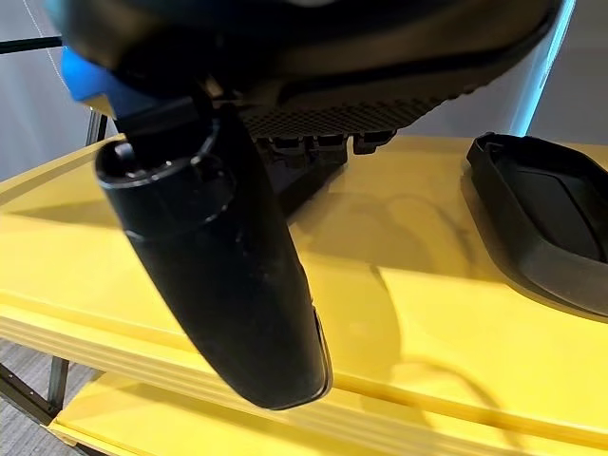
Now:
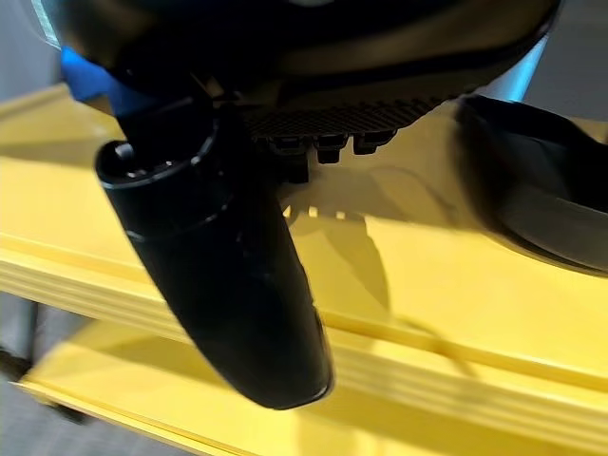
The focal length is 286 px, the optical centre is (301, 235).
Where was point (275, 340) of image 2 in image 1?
on the gripper
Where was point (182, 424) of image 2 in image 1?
out of view
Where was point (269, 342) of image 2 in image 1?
on the gripper
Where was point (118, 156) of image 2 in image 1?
on the gripper
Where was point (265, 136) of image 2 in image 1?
on the gripper
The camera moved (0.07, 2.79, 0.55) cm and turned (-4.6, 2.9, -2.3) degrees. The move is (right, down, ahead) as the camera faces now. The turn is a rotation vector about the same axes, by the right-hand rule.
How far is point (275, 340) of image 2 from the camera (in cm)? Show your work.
Same point in image 1: it moves with the camera, so can't triangulate
Depth by eye ≈ 7.9 cm
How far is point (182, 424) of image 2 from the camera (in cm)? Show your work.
Same point in image 1: out of view, so can't triangulate
Depth by eye ≈ 43.2 cm
